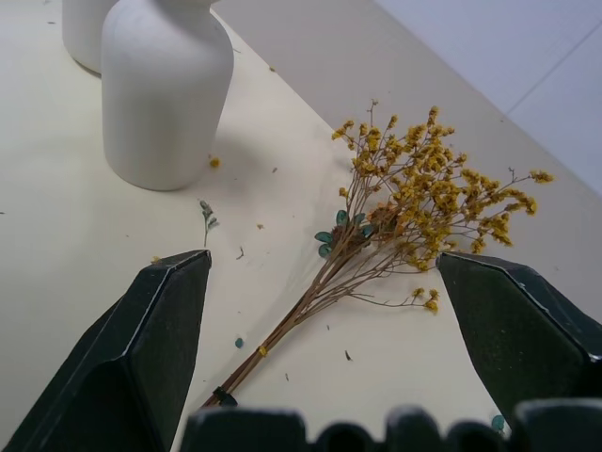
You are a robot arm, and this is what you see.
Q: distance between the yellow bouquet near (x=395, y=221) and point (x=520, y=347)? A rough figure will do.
approx. 242 millimeters
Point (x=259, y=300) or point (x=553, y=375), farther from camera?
point (x=259, y=300)
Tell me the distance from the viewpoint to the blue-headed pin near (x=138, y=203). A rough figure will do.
no blue-headed pin in view
